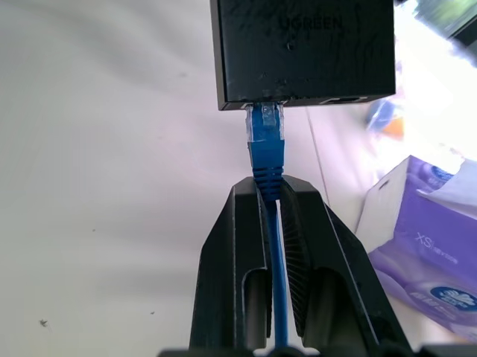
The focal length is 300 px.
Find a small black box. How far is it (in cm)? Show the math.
Pixel: (294, 52)
Edge pixels: (215, 55), (394, 51)
Size in pixels = sqrt((394 - 215)^2 + (55 - 51)^2) = 179 px
Physical size ≈ 5.0 cm
Distance = focal length * physical size / size in pixels = 300 * 5.0 / 179 = 8.4 cm
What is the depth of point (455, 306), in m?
0.20
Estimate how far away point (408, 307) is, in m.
0.22
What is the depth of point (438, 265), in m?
0.18
